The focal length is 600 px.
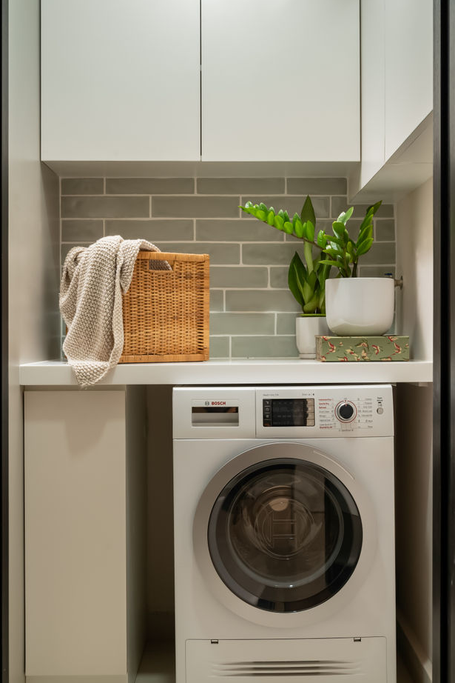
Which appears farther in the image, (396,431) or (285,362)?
(396,431)

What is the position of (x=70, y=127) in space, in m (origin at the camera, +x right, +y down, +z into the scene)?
(-0.53, -0.72, 2.00)

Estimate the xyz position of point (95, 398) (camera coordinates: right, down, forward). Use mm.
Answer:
(-384, 164, 1738)

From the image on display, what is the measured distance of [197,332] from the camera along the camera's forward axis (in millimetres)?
1883

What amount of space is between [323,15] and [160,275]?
1045 mm

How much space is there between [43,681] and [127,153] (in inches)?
65.0

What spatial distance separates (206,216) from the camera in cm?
231

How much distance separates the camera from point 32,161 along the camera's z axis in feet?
6.34

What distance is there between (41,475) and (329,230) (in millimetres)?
1380

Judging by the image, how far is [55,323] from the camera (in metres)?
2.23

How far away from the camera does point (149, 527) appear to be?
7.47ft

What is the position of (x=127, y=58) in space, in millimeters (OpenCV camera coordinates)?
(-335, -950, 1992)

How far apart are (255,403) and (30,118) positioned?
1.16 metres

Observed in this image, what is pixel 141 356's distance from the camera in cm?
182

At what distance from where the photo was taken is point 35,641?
68.0 inches

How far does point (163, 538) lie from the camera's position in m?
2.27

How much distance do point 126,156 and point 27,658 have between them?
157 cm

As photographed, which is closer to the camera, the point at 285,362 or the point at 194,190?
the point at 285,362

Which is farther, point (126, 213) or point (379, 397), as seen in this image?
point (126, 213)

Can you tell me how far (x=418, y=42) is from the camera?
138cm

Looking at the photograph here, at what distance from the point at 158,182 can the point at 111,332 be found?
78cm
